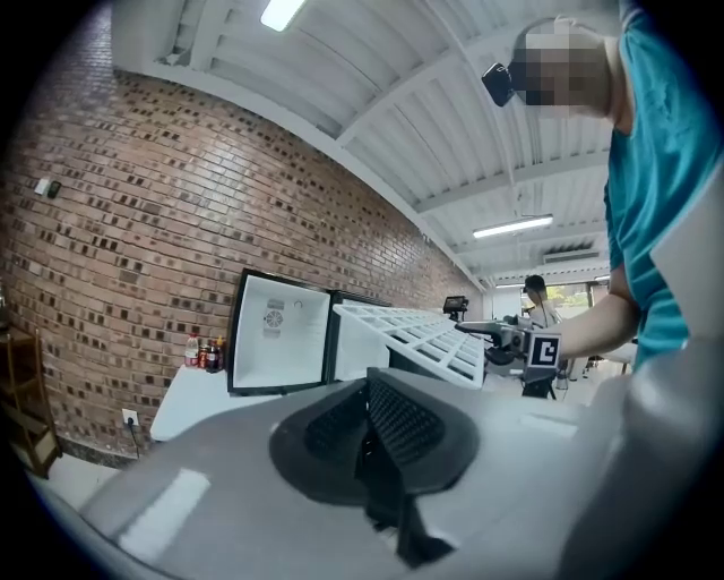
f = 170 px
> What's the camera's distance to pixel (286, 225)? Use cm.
100.6 cm, roughly.
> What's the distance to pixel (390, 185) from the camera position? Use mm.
I'd estimate 2027 mm.
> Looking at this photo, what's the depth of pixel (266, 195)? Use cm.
Looks like 90.9 cm.
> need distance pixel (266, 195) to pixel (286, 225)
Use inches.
I get 9.4 in.
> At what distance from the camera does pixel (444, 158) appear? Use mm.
Estimated at 1573 mm.
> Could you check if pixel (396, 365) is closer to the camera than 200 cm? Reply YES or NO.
YES
